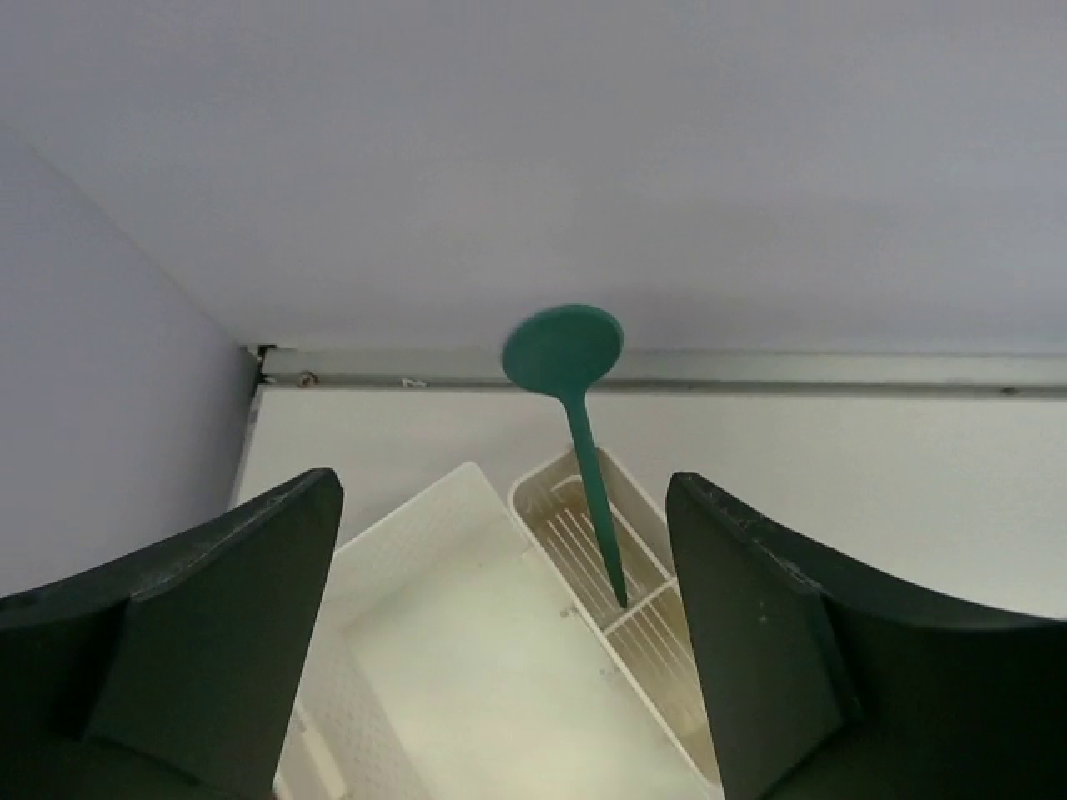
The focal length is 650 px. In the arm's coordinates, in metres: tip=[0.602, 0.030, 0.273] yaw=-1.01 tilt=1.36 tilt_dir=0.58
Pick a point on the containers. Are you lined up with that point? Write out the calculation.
Containers: pixel (434, 634)
Going straight down, the gripper lands at: (556, 638)
Error right in the image ≈ -0.070 m
Error up in the image ≈ 0.004 m
Image right, in the arm's axes = (cos(yaw), sin(yaw)) = (cos(-1.01), sin(-1.01)) = (0.532, -0.847)
Image up, in the arm's axes = (-sin(yaw), cos(yaw)) = (0.847, 0.532)
Move = error right × image right + error up × image up = -0.070 × (0.532, -0.847) + 0.004 × (0.847, 0.532) = (-0.034, 0.061) m
New position = tip + move = (0.602, 0.030) + (-0.034, 0.061) = (0.568, 0.091) m
Length of the move = √((-0.034)² + 0.061²) = 0.070 m
Lined up (within 0.02 m)? 0.070 ≥ 0.02, so no
